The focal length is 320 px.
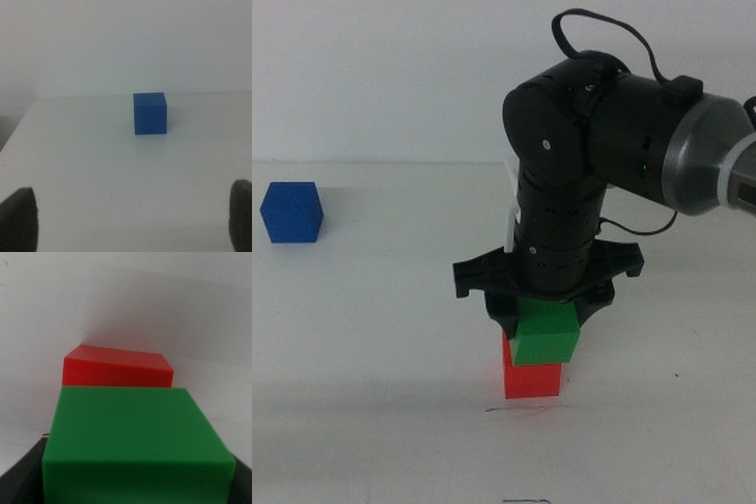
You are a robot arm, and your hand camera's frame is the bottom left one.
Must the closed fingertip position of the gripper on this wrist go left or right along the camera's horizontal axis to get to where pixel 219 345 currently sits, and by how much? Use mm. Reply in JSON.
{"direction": "right", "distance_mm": 54}

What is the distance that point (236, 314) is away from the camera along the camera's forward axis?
0.18 m

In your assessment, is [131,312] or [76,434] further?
[131,312]

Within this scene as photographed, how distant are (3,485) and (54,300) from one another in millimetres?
122

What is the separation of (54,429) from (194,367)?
0.11 m

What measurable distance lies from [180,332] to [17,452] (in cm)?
12.4

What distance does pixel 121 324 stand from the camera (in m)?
0.18

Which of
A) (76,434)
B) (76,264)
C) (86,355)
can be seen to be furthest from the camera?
(76,264)

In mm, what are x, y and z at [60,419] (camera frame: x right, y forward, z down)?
(-22, 102, 14)

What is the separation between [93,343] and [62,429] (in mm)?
94

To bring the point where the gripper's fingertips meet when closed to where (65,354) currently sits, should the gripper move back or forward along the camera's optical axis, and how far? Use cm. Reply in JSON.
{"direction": "forward", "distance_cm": 6.5}

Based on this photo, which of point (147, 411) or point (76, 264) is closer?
point (147, 411)

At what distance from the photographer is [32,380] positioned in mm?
187

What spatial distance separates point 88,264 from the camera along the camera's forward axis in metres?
0.17

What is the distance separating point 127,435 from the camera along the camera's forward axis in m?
0.10

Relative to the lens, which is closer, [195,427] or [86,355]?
[195,427]

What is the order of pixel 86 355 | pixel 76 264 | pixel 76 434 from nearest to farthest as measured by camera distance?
pixel 76 434 → pixel 86 355 → pixel 76 264

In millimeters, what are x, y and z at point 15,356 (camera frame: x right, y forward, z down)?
(-65, 184, -13)

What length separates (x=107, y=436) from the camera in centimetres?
9.5

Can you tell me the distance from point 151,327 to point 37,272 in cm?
7.1

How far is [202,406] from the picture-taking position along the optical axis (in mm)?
192

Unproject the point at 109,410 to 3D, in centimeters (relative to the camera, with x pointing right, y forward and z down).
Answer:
(-0.6, 11.1, 1.1)

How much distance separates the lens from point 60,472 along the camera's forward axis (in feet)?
0.28

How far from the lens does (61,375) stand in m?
0.19

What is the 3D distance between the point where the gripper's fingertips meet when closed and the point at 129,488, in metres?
0.03

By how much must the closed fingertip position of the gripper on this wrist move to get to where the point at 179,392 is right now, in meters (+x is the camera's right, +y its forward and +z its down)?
(0.023, 0.014, -0.027)

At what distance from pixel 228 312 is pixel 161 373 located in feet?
0.20
